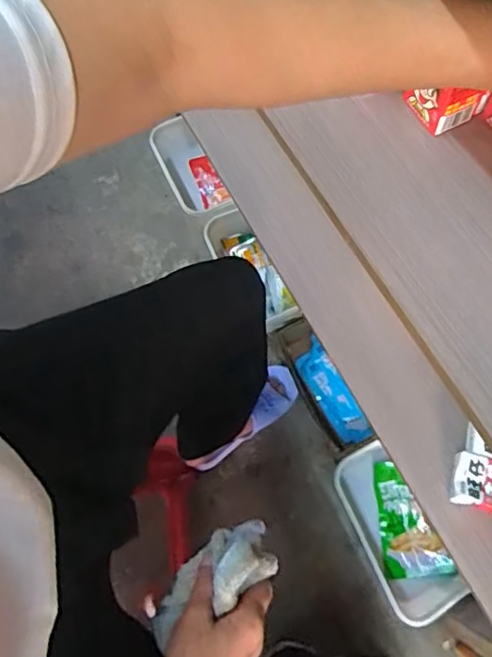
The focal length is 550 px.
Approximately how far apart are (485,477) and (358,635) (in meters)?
0.502

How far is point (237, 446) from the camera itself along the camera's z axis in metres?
1.045

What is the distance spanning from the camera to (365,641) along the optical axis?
3.259 ft

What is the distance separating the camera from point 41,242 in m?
1.198

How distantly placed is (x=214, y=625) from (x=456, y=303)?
0.312 m

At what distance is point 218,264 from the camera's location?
677mm

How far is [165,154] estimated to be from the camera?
1078 mm

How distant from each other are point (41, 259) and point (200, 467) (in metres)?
0.548

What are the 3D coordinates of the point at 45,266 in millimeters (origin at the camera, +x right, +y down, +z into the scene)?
(-403, -154, 1212)

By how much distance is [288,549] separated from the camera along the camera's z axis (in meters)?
1.061

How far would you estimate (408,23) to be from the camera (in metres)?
0.236

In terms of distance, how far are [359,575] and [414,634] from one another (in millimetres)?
115

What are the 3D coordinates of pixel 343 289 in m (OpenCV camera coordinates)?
(0.136, -0.064, 0.738)

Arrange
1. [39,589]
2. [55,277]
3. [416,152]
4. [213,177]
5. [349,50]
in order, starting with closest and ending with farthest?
[349,50]
[39,589]
[416,152]
[213,177]
[55,277]

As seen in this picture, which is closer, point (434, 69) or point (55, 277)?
point (434, 69)

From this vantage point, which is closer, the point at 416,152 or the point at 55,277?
the point at 416,152

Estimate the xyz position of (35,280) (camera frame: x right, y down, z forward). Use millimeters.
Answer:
(-422, -127, 1216)

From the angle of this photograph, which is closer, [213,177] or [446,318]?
[446,318]

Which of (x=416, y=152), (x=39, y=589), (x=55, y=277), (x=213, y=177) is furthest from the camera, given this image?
(x=55, y=277)

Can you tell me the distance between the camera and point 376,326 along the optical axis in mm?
726

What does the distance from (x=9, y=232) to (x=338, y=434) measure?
768 mm

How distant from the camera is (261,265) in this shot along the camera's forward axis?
38.96 inches

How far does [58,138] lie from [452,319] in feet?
0.926
